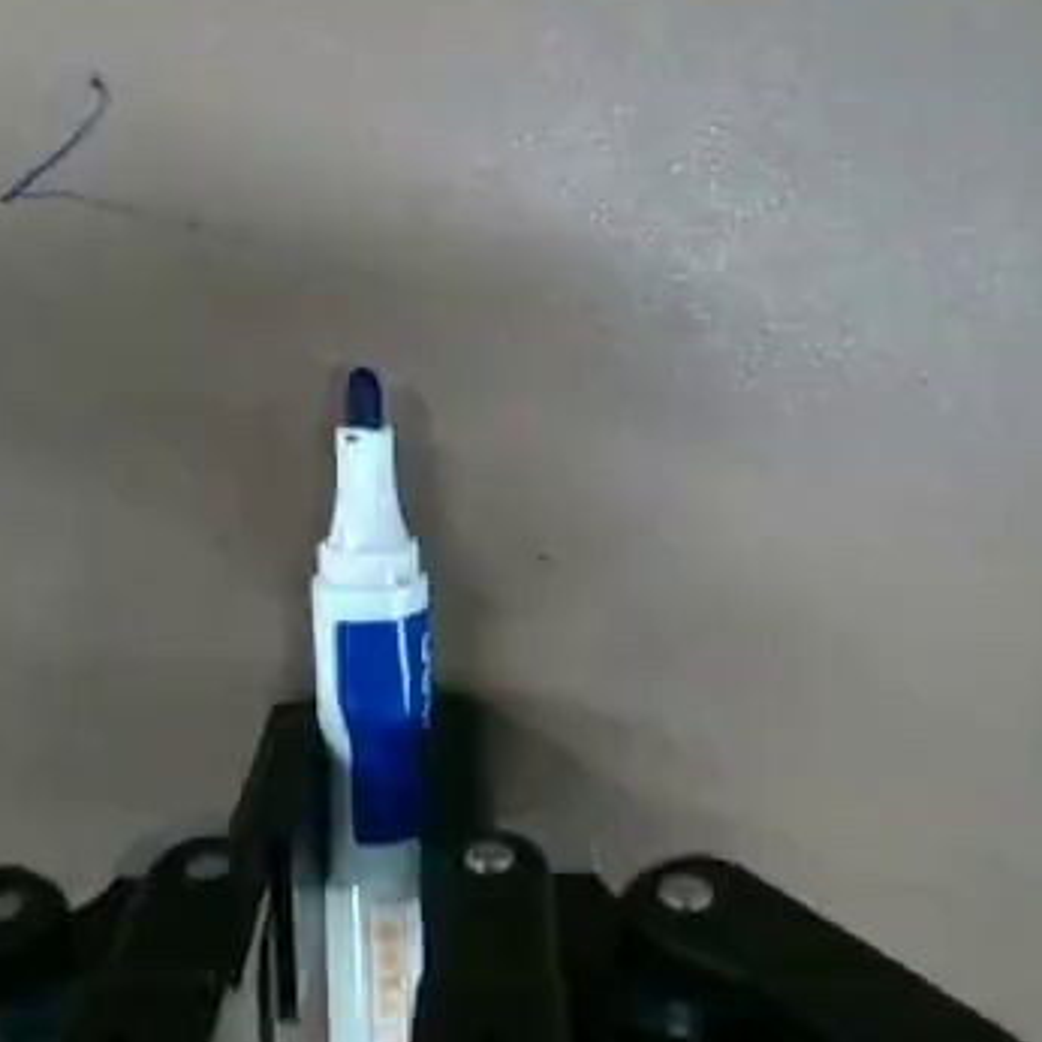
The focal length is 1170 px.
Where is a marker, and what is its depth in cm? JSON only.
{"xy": [368, 585], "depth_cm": 14.1}
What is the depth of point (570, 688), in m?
0.155
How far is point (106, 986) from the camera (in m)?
0.086
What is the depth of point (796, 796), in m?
0.156
